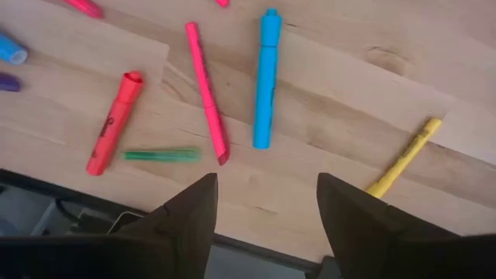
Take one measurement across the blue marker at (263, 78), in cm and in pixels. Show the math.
True size ≈ 1.6 cm
Edge pixels: (257, 78), (275, 79)
Size in the image = √((275 − 257)² + (79 − 78)²) = 18 px
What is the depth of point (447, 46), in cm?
21.7
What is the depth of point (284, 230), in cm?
30.3
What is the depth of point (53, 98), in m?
0.252
